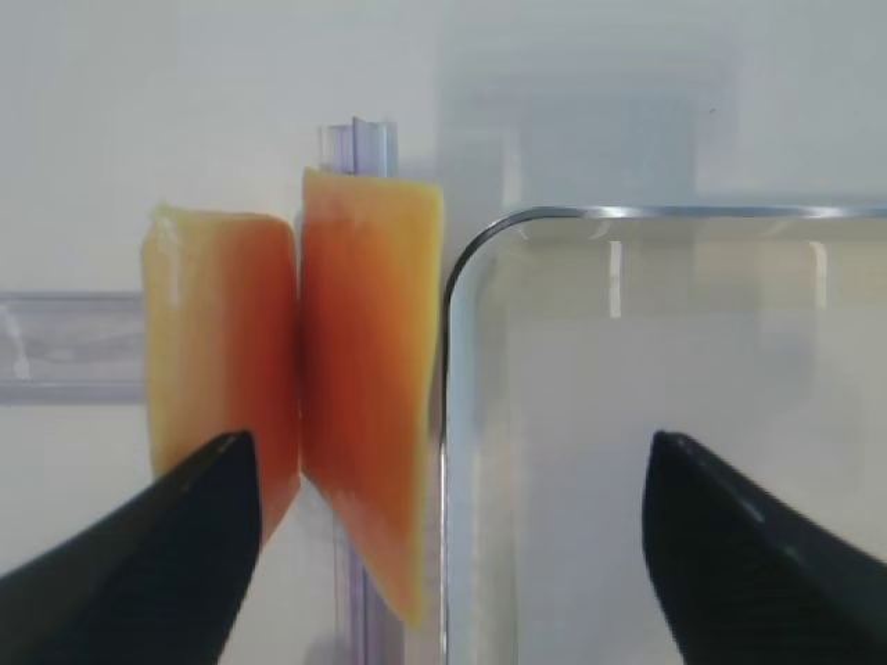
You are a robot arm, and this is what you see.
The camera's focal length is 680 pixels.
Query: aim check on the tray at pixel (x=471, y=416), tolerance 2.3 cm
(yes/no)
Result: No.
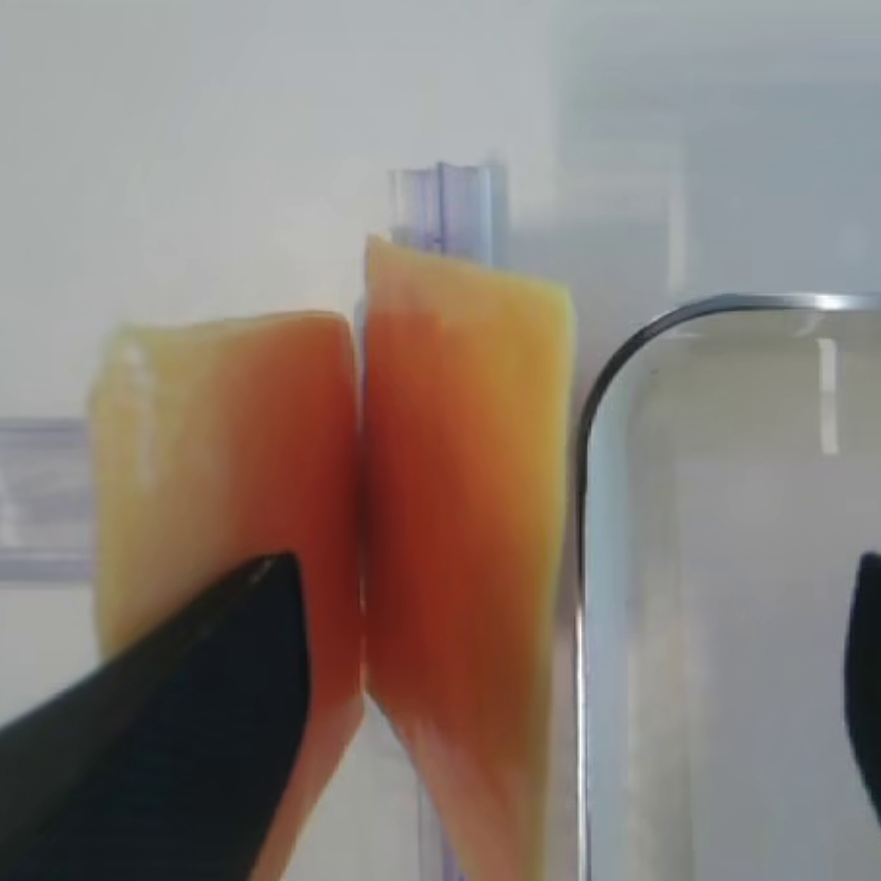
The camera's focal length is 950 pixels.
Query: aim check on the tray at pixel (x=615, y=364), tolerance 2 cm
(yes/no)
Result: Yes.
